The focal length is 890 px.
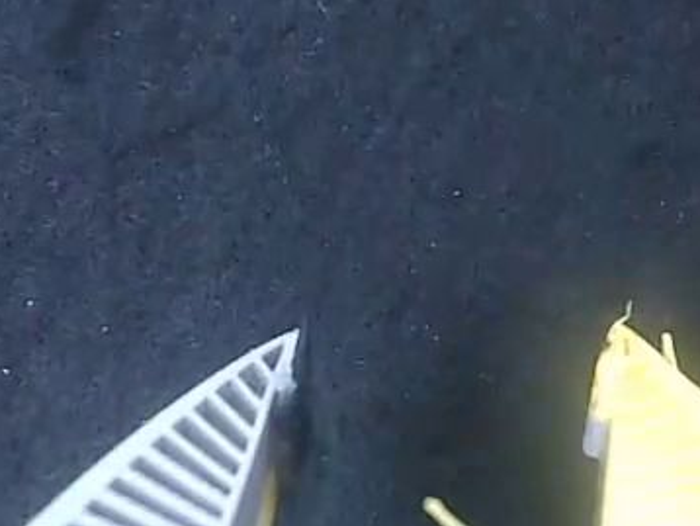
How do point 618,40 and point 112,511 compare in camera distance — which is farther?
point 618,40

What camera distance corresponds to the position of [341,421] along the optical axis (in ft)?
0.570

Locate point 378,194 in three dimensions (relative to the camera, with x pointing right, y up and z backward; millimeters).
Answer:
(6, 14, -183)

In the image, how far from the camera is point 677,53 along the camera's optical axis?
19.3cm

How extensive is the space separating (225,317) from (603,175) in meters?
0.084

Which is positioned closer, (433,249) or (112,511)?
(112,511)

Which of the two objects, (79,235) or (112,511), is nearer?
(112,511)

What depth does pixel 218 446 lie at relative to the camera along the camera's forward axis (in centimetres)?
10.8

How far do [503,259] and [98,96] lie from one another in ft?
0.294

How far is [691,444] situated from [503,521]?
7.1 cm

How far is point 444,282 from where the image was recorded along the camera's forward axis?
180 mm

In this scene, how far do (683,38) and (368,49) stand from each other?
0.071 metres

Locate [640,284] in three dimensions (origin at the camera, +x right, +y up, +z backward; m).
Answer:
(0.060, -0.004, -0.182)

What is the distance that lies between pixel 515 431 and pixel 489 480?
0.42 inches

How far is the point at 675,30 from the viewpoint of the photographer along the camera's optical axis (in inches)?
7.64

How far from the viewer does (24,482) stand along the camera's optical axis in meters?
0.169

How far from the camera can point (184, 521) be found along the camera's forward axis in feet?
0.317

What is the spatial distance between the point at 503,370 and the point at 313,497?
0.145 feet

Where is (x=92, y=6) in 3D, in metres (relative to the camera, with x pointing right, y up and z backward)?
(-0.054, 0.054, -0.189)

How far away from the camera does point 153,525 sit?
0.313ft

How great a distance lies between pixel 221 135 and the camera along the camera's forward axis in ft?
0.605
